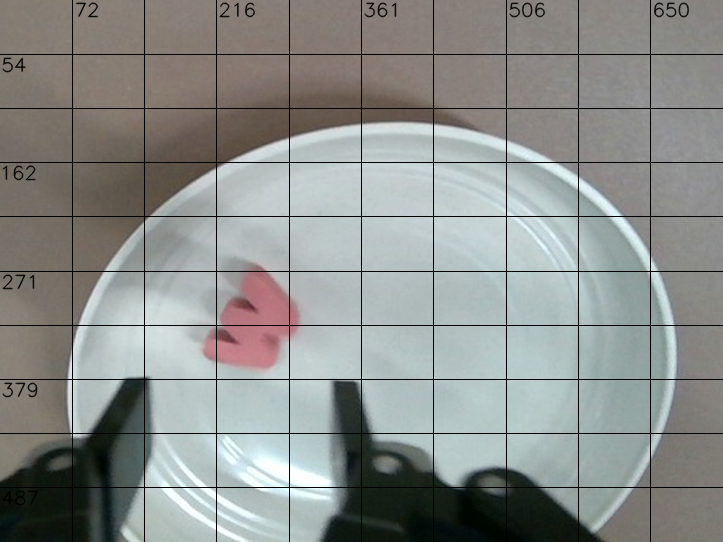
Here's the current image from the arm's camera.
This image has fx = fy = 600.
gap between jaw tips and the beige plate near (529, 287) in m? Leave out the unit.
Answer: 0.105
